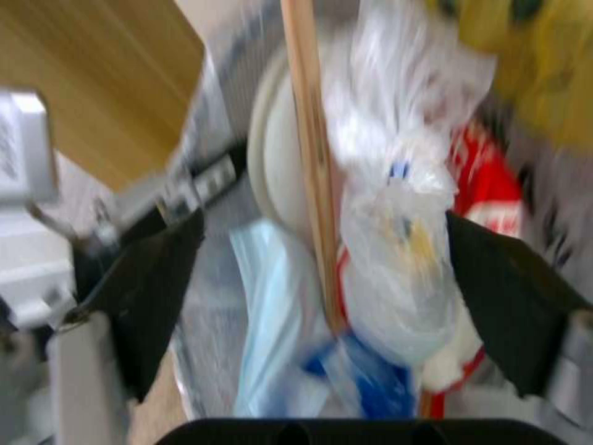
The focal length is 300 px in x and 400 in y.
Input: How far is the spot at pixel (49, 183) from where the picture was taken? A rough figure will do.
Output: It's roughly 12 centimeters from the lens.
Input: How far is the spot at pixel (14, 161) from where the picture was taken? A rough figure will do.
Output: It's roughly 11 centimeters from the lens.
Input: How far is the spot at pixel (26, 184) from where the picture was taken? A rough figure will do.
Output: It's roughly 11 centimeters from the lens.
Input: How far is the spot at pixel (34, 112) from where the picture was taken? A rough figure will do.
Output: It's roughly 11 centimeters from the lens.
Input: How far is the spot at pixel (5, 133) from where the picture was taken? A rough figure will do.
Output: It's roughly 11 centimeters from the lens.
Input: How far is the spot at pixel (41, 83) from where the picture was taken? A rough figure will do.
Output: It's roughly 37 centimeters from the lens.
